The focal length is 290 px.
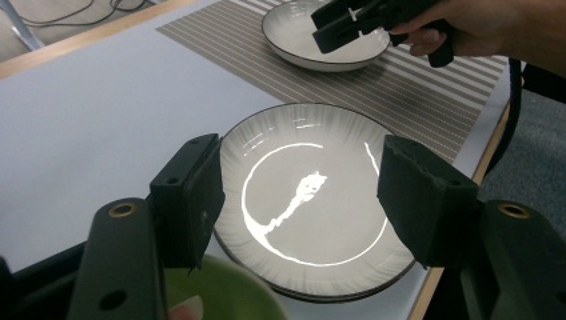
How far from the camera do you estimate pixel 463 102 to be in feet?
1.188

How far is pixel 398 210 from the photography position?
0.092 m

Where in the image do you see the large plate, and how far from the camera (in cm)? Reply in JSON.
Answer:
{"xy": [307, 246], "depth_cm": 22.7}

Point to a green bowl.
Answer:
(220,298)

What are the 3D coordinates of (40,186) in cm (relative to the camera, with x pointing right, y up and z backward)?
(-22.3, -2.4, -26.5)

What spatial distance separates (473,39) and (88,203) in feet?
1.298

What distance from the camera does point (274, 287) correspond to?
0.596 ft

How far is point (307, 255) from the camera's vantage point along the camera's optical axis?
221mm

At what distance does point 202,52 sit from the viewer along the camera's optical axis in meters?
0.409

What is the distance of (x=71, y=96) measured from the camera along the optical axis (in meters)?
0.343

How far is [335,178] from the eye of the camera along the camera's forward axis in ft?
0.882

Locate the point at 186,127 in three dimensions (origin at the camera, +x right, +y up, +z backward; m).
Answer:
(-0.106, 0.036, -0.318)

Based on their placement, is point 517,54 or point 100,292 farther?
point 517,54

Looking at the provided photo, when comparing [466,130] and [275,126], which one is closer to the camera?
[275,126]

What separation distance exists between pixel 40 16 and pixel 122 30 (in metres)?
1.859

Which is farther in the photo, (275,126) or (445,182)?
(275,126)

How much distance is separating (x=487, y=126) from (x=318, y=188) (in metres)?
0.233

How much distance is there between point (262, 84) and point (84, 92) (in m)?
0.215

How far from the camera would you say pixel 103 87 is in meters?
0.355
